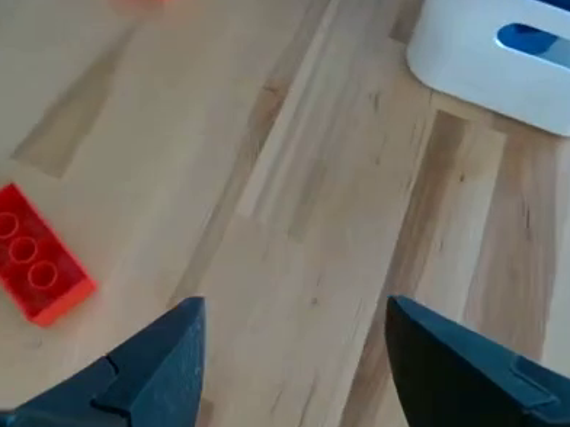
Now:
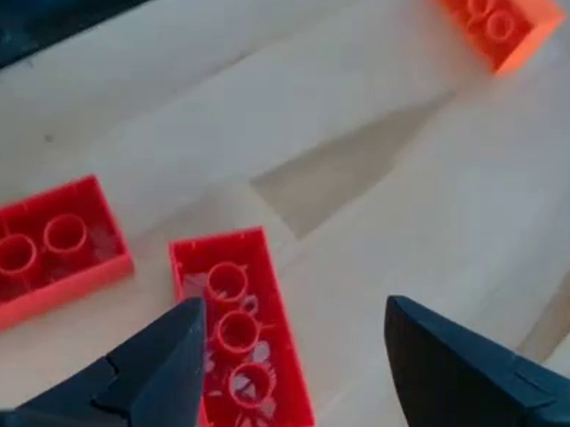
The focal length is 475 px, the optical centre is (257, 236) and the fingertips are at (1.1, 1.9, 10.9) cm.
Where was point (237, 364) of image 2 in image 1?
[29, 268]
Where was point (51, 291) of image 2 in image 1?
out of view
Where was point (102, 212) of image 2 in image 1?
out of view
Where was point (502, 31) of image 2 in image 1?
out of view
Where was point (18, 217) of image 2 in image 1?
out of view
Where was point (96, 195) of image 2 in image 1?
out of view
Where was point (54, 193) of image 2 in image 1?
out of view
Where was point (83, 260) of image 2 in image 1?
out of view
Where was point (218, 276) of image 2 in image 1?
out of view
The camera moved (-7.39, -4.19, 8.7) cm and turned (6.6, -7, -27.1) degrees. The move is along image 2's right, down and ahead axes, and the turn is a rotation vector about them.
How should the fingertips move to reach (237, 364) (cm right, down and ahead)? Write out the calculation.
Same point in image 1: (29, 268)
Lens distortion: small
With the camera's turn undone = (29, 268) rotated by (-6.6, 7, 27.1) degrees = (92, 229)
Parallax in x = 92 - 237 = -145 px
Pixels from centre = 92 - 257 = -165 px
Depth = (focal length * move right - pixels from centre * move ahead) / parallax = (475 * (-7.39) - (-165) * 8.7) / (-145) = (-3510.25 - (-1435.5)) / (-145) = -2074.75 / (-145) = 14.3 cm
Right of the camera = (x - centre x) * depth / focal length = (237 - 257) * 14.3 / 475 = -0.6 cm
Down from the camera = (y - centre y) * depth / focal length = (364 - 236) * 14.3 / 475 = 3.9 cm
From the fingertips = (right, down, depth) - fingertips = (-0.6, 3.9, 14.3) - (1.1, 1.9, 10.9) = (-1.7, 2.0, 3.4) cm
Would closing now pinch that exact spot? no
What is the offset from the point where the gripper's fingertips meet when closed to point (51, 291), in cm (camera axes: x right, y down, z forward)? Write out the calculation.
Same point in image 1: out of view, so can't triangulate
Estimated depth ≈ 14.1 cm
Right of the camera = (x - centre x) * depth / focal length = (51 - 257) * 14.1 / 475 = -6.1 cm
Down from the camera = (y - centre y) * depth / focal length = (291 - 236) * 14.1 / 475 = 1.6 cm
From the fingertips = (right, down, depth) - fingertips = (-6.1, 1.6, 14.1) - (1.1, 1.9, 10.9) = (-7.2, -0.3, 3.2) cm
Would closing now pinch that exact spot? no
